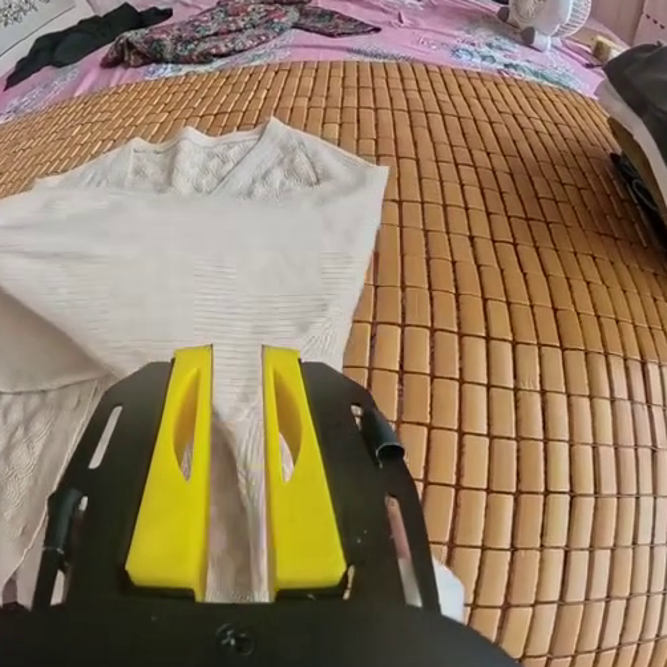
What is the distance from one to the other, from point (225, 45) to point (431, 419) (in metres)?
0.829

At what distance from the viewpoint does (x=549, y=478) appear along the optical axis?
265 millimetres

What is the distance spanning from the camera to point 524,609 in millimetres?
219

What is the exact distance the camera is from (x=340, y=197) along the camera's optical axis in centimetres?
38.4

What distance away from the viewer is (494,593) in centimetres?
22.6

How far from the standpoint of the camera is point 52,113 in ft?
2.035

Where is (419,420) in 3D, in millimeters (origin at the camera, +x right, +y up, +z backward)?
(68, -65, -286)

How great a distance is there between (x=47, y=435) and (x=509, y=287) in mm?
449

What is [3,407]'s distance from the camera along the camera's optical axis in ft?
0.850

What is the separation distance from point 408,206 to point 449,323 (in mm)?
149

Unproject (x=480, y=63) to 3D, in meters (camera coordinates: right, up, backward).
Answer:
(0.329, 0.531, -0.632)

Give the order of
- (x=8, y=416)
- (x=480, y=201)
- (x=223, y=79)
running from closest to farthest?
(x=8, y=416), (x=480, y=201), (x=223, y=79)

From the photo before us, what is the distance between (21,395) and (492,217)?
1.717 ft

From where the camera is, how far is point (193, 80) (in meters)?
0.611

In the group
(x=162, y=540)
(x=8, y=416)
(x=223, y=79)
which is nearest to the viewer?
(x=162, y=540)

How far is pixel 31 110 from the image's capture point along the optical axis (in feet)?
2.172

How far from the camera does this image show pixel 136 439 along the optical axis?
7.4 centimetres

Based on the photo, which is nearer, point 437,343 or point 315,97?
point 437,343

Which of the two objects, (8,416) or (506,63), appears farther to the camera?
(506,63)

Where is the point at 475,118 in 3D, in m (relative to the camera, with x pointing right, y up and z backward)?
(0.229, 0.315, -0.507)

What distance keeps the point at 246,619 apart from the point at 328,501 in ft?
0.099

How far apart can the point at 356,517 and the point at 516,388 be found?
279 millimetres

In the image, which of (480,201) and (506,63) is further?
(506,63)
